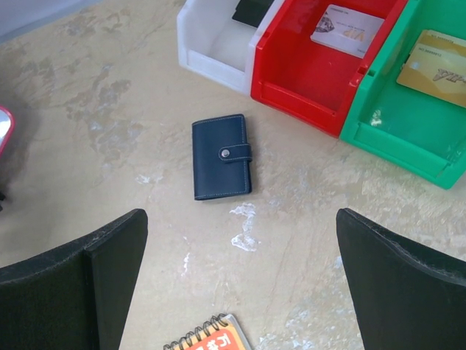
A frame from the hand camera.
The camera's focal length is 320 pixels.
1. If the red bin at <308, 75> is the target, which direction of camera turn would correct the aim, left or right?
right
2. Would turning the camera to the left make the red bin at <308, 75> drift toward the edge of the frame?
yes
